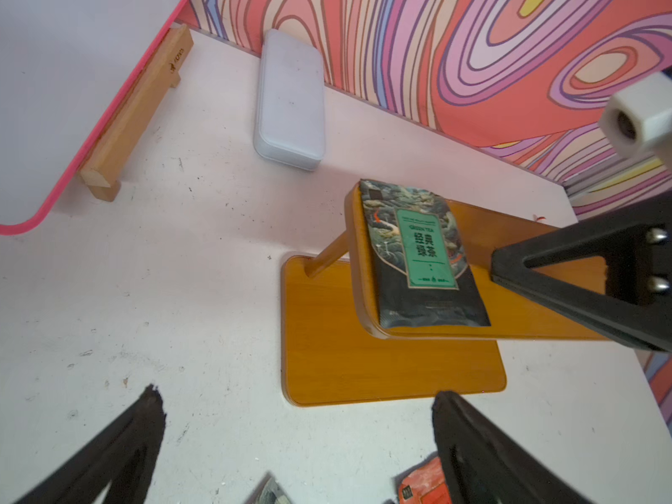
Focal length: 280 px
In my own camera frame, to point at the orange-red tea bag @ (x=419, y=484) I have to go down.
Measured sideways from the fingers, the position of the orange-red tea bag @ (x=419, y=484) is 11.5 cm right.
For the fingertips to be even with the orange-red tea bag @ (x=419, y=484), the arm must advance 8.1 cm.
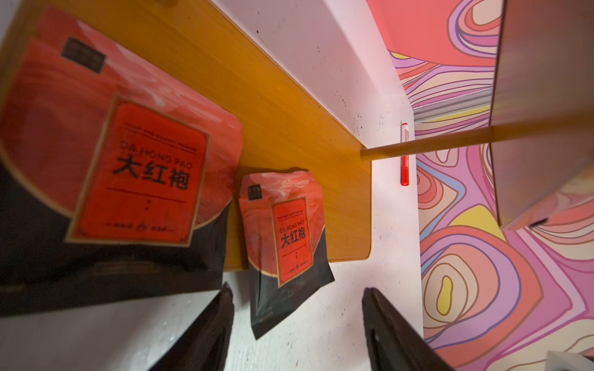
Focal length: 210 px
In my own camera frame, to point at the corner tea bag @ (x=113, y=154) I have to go up.
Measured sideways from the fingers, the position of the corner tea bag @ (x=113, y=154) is 6.7 cm left.
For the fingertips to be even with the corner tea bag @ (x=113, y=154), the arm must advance 0.9 cm.
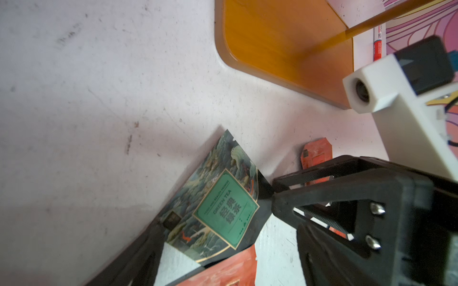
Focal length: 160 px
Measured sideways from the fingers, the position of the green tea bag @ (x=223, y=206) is 0.5 cm left.
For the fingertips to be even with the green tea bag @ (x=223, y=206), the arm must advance 2.3 cm.
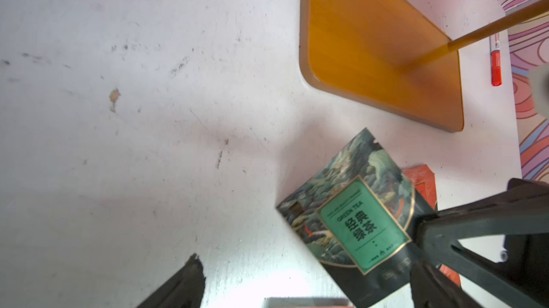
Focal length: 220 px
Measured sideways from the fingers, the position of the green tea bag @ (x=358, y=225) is 3.3 cm right.
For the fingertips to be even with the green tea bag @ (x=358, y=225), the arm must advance 4.2 cm.
